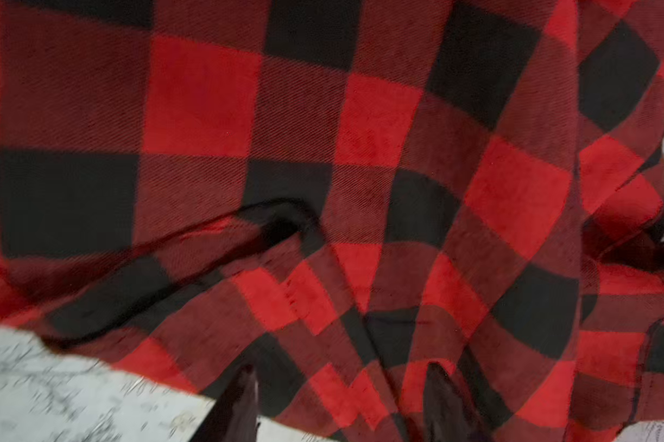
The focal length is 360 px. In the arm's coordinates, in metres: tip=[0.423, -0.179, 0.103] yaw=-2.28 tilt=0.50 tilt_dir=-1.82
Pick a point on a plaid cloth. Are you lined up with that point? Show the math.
Plaid cloth: at (301, 116)
Where the gripper would land: (260, 250)
Gap right in the picture ≈ 0.021 m
Gap up in the picture ≈ 0.055 m
Picture right, in the arm's axes = (cos(yaw), sin(yaw)) = (cos(-2.28), sin(-2.28)) = (-0.651, -0.759)
Picture up, in the arm's axes = (-sin(yaw), cos(yaw)) = (0.759, -0.651)
Move = gap right * picture right + gap up * picture up = 0.021 * (-0.651, -0.759) + 0.055 * (0.759, -0.651) = (0.028, -0.052) m
New position = tip + move = (0.423, -0.179) + (0.028, -0.052) = (0.451, -0.231) m
Distance to move = sqrt(0.028^2 + (-0.052)^2) = 0.059 m
Lined up (within 0.02 m)? 0.059 >= 0.02, so no
